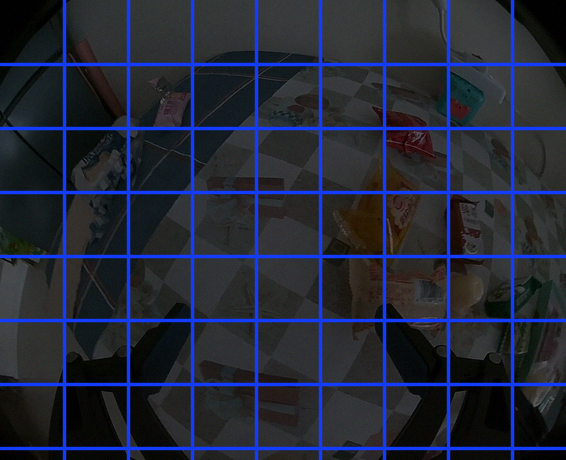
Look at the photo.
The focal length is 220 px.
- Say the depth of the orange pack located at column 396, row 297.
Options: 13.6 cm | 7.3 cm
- 13.6 cm
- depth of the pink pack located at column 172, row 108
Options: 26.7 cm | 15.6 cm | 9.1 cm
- 26.7 cm
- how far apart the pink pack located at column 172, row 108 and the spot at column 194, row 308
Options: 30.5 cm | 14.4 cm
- 30.5 cm
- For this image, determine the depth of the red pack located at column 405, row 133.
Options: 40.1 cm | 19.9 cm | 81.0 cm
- 19.9 cm
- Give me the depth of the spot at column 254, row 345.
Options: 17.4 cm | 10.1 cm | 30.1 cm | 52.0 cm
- 17.4 cm
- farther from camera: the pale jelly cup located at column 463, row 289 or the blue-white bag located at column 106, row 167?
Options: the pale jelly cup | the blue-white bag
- the blue-white bag
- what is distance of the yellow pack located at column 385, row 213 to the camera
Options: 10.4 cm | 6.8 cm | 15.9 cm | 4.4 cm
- 15.9 cm
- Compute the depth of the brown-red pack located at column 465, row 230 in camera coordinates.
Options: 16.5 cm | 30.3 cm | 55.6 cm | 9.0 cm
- 16.5 cm
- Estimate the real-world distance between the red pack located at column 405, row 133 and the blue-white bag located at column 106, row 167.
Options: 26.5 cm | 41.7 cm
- 41.7 cm
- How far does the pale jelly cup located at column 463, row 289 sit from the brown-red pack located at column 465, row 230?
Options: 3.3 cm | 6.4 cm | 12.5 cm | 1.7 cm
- 6.4 cm
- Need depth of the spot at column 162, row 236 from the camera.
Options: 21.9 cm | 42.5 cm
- 21.9 cm
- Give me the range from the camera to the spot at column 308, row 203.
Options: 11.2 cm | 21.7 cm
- 21.7 cm
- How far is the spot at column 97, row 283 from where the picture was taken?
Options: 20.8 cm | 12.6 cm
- 20.8 cm
